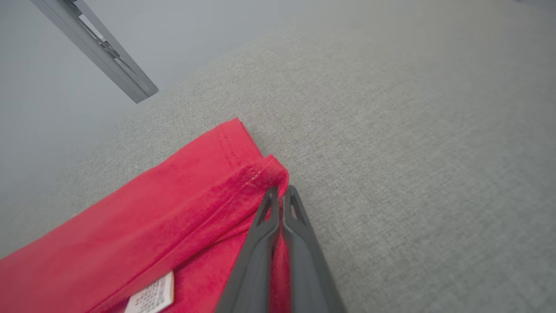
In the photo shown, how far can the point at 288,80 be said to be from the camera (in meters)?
0.189

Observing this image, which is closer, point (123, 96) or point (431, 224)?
point (431, 224)

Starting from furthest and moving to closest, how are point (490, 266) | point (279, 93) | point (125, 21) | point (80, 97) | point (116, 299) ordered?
1. point (80, 97)
2. point (125, 21)
3. point (279, 93)
4. point (116, 299)
5. point (490, 266)

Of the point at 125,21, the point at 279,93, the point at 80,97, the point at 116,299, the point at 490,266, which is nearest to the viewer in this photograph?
the point at 490,266

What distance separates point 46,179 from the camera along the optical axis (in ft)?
0.815

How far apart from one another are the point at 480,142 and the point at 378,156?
0.170 ft

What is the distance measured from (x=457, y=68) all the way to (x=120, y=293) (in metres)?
0.245

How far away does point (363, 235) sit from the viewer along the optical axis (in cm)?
10.4

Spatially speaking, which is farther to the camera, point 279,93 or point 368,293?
point 279,93

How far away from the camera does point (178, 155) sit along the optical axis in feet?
0.496

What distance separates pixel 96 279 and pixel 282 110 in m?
0.159

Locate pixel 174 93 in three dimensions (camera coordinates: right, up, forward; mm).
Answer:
(-126, 98, 260)

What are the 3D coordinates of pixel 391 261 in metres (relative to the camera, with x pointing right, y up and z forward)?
(0.051, -0.039, 0.095)

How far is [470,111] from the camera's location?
0.121m

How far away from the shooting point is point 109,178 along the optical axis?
195 millimetres

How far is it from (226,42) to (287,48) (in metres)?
0.411

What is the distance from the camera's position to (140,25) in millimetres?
462

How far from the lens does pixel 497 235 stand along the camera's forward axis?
0.088 meters

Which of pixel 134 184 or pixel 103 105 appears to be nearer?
pixel 134 184

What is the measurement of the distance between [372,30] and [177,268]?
245 mm

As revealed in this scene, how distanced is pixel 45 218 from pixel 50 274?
0.106 m

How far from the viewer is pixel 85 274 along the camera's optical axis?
117mm

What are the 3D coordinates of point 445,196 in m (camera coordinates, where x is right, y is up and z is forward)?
(0.081, -0.011, 0.102)
